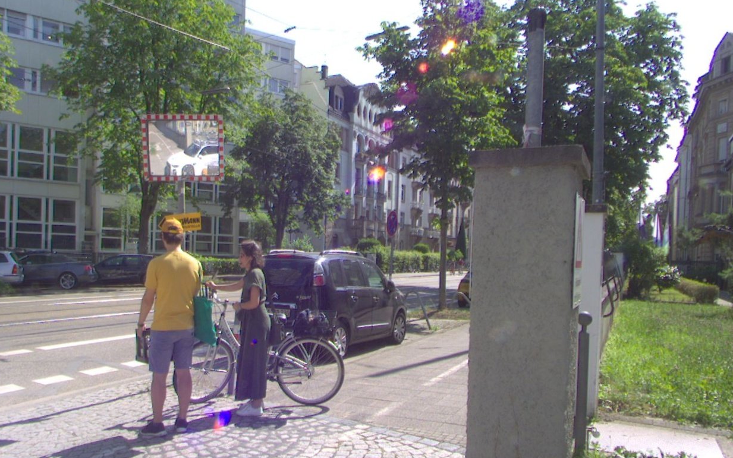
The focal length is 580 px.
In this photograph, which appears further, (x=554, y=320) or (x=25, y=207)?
(x=25, y=207)

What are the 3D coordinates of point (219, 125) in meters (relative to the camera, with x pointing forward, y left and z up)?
(6.35, 1.63, 1.10)

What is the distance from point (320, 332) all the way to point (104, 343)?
5.37 m

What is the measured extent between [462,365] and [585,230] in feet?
20.2

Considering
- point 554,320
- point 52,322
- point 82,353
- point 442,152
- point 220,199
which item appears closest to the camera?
point 554,320

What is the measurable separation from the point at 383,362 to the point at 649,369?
339 cm

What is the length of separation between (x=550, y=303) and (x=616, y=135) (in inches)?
1086

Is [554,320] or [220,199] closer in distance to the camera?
[554,320]

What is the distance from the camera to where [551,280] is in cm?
278

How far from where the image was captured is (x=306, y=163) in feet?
120

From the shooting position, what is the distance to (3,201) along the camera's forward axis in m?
32.9

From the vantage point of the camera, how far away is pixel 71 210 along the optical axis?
33390mm

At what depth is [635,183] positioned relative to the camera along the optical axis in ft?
95.4

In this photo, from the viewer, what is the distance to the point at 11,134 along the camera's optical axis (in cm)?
2951

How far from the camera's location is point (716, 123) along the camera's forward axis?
51.8m

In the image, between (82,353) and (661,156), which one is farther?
(661,156)

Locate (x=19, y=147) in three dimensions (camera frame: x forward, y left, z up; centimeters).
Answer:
(2979, 1871, 429)

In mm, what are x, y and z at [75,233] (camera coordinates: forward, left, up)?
(31539, 16565, -228)

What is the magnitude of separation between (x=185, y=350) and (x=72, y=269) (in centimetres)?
1972

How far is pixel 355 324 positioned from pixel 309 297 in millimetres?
1208

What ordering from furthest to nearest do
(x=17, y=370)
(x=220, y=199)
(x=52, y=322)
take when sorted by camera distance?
(x=220, y=199), (x=52, y=322), (x=17, y=370)

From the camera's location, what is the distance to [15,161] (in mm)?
29532

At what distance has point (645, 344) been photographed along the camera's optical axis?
9549 mm
